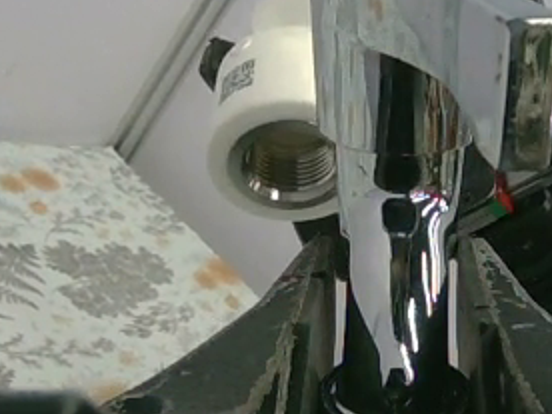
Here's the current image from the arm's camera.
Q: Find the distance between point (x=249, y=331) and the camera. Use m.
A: 0.103 m
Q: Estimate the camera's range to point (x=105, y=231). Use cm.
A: 86.1 cm
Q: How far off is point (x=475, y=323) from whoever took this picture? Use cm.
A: 10.5 cm
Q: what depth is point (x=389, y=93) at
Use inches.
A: 4.4 in
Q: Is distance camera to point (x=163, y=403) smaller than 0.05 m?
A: no
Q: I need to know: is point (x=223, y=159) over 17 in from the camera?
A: no
